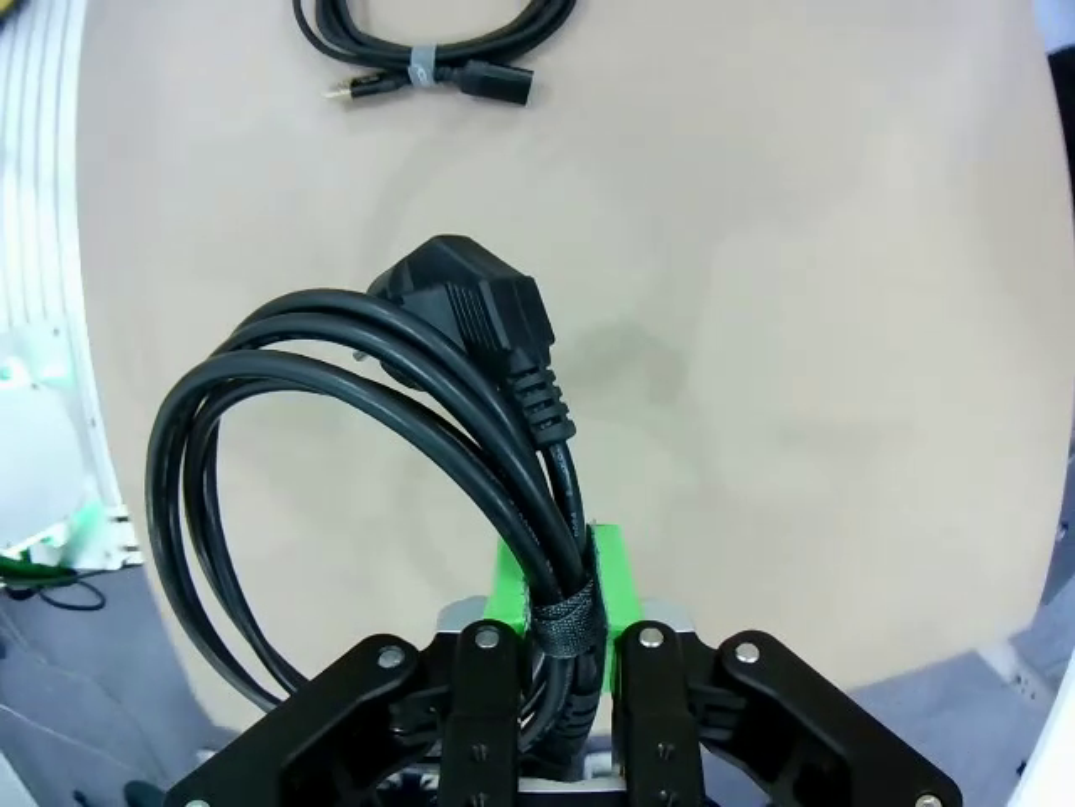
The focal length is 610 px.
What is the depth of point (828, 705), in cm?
8.3
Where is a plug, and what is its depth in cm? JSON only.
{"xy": [454, 284], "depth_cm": 12.8}
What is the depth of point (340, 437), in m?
0.29
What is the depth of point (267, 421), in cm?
29.4
